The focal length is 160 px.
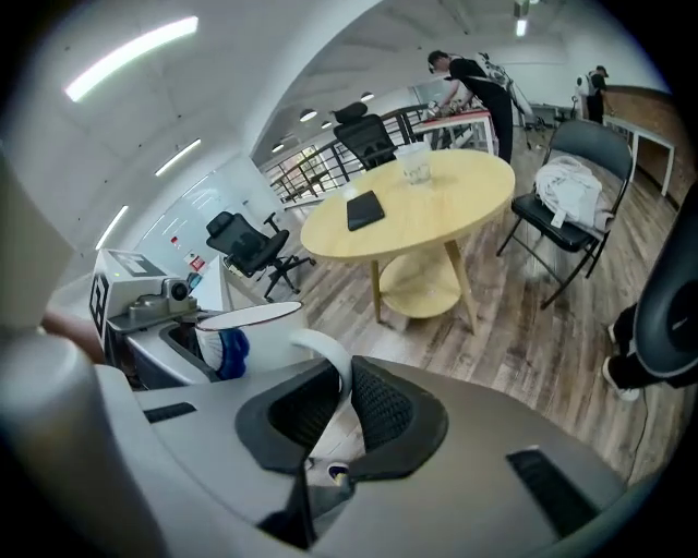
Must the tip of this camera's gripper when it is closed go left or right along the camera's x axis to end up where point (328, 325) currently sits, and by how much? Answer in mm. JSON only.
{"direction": "left", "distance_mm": 116}

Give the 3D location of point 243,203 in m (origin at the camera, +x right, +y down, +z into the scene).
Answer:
(-3.095, -2.236, 4.285)

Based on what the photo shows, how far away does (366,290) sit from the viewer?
119.3 centimetres

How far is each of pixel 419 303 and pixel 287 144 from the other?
6150mm

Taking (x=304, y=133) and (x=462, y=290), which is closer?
(x=462, y=290)

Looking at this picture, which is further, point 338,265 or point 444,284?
point 338,265

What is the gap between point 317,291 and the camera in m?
1.458

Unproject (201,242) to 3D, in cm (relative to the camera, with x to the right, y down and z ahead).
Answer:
(-413.4, -98.6, 376.5)

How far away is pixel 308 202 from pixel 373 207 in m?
4.257

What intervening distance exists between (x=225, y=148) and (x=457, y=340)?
20.998 feet

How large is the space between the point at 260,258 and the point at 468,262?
5.526ft

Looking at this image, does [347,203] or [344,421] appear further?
[344,421]

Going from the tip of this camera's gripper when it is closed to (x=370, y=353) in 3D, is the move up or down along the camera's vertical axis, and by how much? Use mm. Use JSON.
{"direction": "down", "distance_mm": 378}

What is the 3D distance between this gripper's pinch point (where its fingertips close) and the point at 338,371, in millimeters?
13

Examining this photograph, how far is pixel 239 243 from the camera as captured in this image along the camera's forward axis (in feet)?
5.469

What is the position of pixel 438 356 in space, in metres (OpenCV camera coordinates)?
(0.444, 0.383, 0.681)

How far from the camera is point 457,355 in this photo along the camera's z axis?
2.104 feet

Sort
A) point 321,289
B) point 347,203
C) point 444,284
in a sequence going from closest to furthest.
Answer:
point 347,203 < point 444,284 < point 321,289

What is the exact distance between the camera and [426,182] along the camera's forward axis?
1.022 feet

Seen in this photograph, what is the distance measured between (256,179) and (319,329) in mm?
5309

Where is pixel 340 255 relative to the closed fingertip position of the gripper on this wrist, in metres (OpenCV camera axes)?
(-0.002, -0.090, 0.174)

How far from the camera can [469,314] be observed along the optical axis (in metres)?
0.564

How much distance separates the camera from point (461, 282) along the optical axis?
46.2 cm

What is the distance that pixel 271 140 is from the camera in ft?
13.017

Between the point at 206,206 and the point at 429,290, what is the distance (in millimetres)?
5647

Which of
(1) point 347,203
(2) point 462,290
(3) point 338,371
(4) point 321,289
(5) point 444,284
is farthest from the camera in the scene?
(4) point 321,289

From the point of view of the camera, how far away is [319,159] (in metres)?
3.562
